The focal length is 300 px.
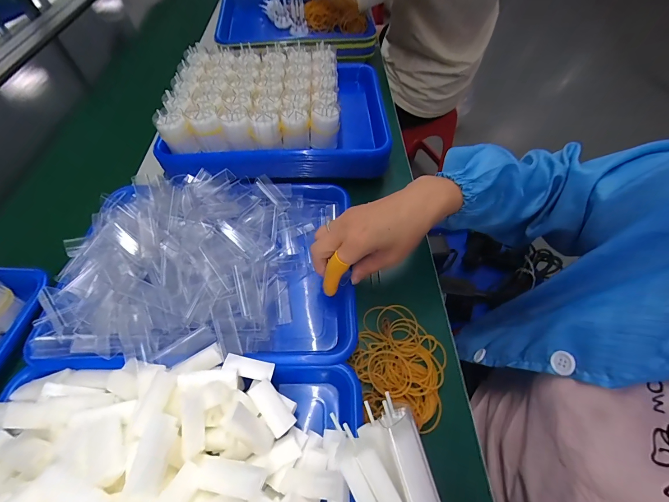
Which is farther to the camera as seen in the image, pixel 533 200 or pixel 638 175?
pixel 533 200

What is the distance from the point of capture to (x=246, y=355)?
283 mm

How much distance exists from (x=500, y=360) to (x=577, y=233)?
0.165 m

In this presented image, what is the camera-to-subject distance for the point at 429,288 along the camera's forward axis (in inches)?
15.30

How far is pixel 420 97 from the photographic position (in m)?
0.930

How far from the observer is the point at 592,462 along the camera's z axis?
0.707 ft

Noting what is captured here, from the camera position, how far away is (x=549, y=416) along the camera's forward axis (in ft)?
0.848

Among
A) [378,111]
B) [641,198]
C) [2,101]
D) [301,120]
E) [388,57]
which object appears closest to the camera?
[641,198]

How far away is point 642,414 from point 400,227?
0.694 feet

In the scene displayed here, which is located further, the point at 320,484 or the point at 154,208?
the point at 154,208

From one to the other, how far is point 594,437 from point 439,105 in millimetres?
959

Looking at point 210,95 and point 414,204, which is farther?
point 210,95

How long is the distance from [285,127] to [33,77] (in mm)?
1823

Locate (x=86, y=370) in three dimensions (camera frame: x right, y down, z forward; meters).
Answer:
(-0.235, 0.113, 0.280)

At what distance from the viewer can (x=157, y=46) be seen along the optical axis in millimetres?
1280

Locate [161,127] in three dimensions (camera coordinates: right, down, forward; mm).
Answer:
(-224, -159, 384)

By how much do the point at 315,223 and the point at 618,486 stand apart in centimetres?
35.9

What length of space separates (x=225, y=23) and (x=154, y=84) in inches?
33.70

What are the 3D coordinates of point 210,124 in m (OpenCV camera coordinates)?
(-0.165, -0.168, 0.395)

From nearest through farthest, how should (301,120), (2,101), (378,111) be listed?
(301,120) < (378,111) < (2,101)

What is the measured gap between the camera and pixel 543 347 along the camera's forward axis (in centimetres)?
28.2

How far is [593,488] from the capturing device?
210 millimetres

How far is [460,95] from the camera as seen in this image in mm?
948
